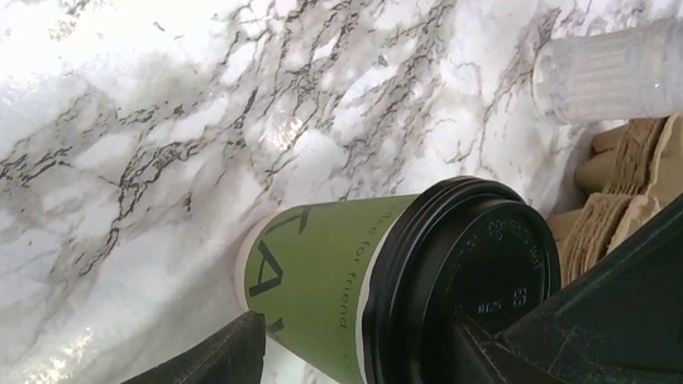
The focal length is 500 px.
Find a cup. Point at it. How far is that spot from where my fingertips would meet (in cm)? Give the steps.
Where the fingertips would meet: at (352, 325), depth ~ 14.9 cm
Cup: at (358, 284), depth ~ 14.5 cm
Forward = object depth - fingertip depth = 14.5 - 14.9 = -0.4 cm
Right of the fingertips ~ 0.2 cm
Down from the fingertips ~ -1.2 cm
Total distance = sqrt(forward**2 + right**2 + down**2) = sqrt((-0.4)**2 + 0.2**2 + (-1.2)**2) = 1.3 cm
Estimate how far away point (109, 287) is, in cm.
18.6
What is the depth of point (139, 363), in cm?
19.7
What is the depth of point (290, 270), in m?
0.18
